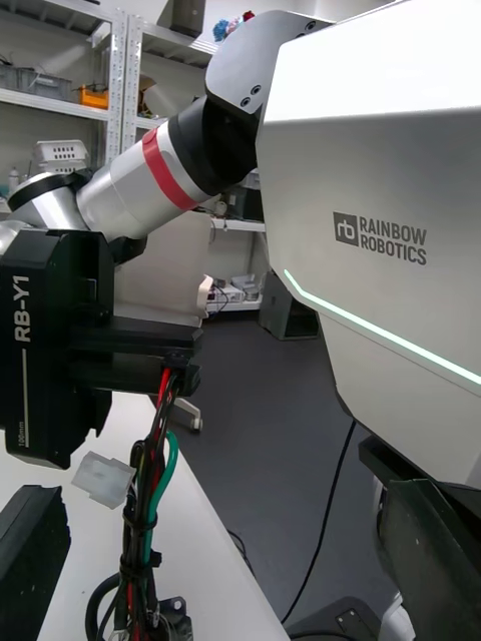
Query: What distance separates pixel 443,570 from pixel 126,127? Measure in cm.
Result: approx. 301.8 cm
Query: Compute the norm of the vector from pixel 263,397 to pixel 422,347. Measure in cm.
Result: approx. 244.1 cm
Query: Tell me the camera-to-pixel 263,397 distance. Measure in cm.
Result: approx. 258.1 cm
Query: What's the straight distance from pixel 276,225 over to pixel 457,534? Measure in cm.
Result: approx. 21.2 cm
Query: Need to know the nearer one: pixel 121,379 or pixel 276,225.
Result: pixel 121,379
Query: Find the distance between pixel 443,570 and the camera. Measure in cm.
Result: approx. 7.7 cm
